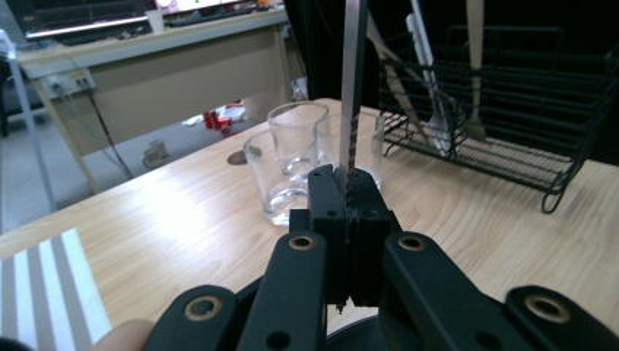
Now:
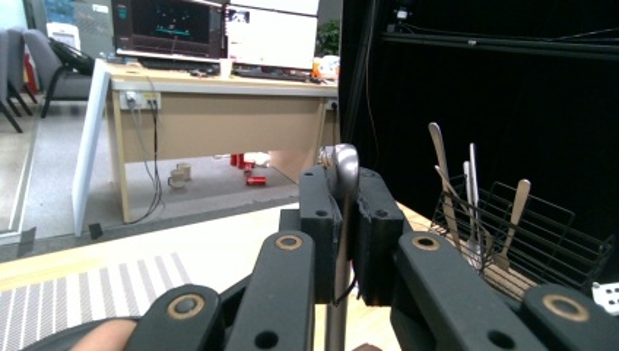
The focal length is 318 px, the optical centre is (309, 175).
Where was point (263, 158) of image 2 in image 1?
[238, 112]
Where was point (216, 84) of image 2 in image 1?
[149, 41]
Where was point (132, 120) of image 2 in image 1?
[68, 108]
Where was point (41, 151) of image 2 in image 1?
[11, 169]
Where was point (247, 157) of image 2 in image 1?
[221, 115]
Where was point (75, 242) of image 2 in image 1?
hidden
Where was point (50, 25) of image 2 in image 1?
out of view
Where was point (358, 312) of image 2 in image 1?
hidden
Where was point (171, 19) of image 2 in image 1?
out of view
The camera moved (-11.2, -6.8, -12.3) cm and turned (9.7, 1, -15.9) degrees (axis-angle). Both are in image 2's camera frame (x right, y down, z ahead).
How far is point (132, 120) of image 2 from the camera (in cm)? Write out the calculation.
In image 1: (68, 108)
Lens distortion: small
With the camera's turn undone = (68, 108) rotated by (-9.7, -1, 15.9) degrees = (88, 100)
Disparity in x = 88 - 132 = -44 px
Pixels from centre = 88 - 309 = -221 px
Depth = (focal length · move right - pixels from centre · move ahead) / disparity = (318 · (-11.2) - (-221) · (-12.3)) / (-44) = (-3561.6 - 2718.3) / (-44) = -6279.9 / (-44) = 142.7 cm
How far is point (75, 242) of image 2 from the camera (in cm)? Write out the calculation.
In image 1: hidden, so can't triangulate
Depth ≈ 144.1 cm
